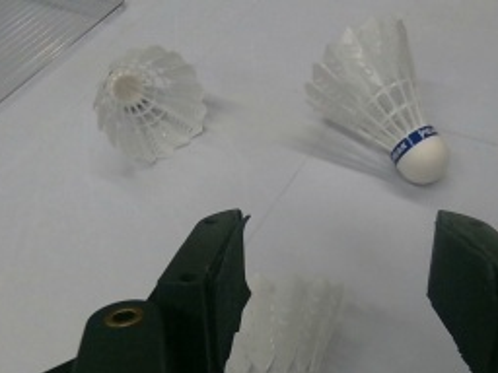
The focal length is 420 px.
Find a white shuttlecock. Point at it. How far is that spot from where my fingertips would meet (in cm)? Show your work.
Where the fingertips would meet: at (338, 257), depth ≈ 11.2 cm
White shuttlecock: at (148, 107), depth ≈ 27.4 cm
Forward = object depth − fingertip depth = 27.4 − 11.2 = 16.2 cm
Right of the fingertips ≈ -11.0 cm
Down from the fingertips ≈ -8.8 cm
Total distance = √(forward² + right² + down²) = √(16.2² + (-11.0)² + (-8.8)²) = 21.5 cm
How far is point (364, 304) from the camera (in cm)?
18.9
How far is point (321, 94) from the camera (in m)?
0.219
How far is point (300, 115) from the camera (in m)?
0.260
